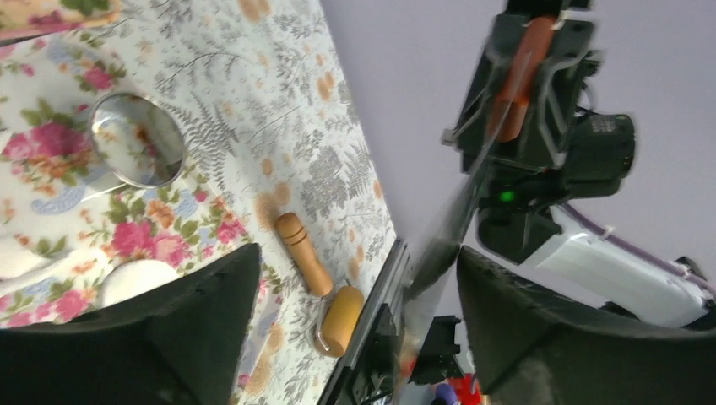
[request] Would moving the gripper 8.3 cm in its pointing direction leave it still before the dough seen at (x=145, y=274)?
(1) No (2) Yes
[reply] (1)
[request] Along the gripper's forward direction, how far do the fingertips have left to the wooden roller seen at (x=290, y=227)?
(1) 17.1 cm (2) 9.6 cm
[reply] (1)
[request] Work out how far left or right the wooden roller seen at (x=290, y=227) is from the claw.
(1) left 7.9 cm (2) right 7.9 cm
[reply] (1)
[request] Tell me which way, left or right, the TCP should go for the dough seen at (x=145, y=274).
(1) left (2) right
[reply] (1)
